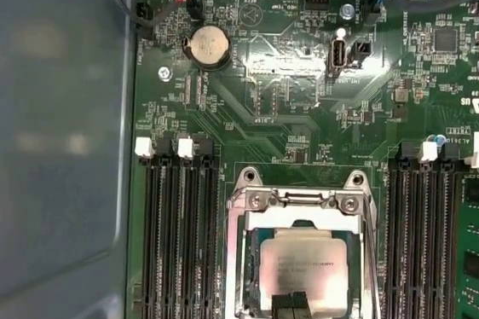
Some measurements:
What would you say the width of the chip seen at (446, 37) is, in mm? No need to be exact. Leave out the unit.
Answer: 12
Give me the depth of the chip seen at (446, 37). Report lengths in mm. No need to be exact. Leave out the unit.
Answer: 175
